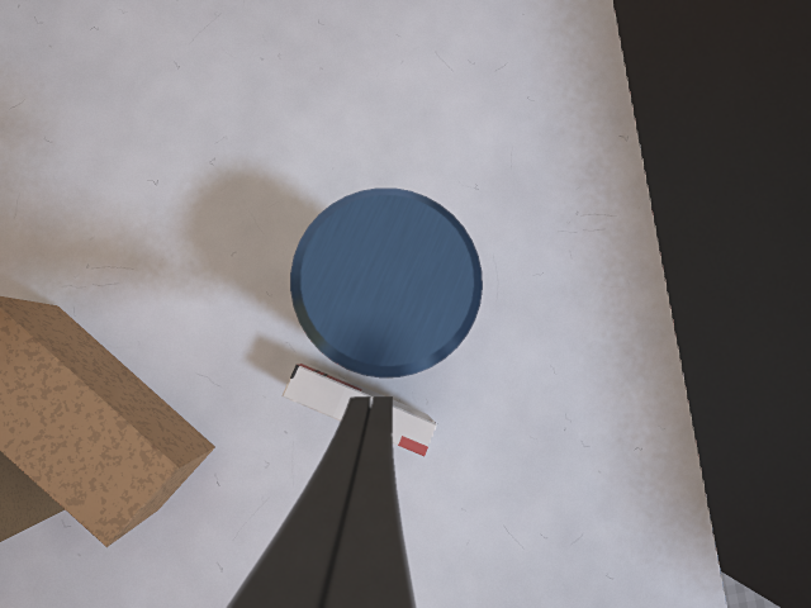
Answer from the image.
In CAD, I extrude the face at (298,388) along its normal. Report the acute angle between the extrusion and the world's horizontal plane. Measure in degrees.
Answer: 90
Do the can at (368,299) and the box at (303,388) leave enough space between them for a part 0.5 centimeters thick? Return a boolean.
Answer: true
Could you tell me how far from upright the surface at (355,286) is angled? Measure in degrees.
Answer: 90
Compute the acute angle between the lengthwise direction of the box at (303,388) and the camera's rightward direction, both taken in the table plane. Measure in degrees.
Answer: 23
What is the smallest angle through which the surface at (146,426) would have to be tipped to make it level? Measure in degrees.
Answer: 90
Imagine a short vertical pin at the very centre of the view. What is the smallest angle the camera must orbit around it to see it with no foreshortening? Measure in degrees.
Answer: 82
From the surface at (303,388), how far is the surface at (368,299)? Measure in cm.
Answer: 9.1
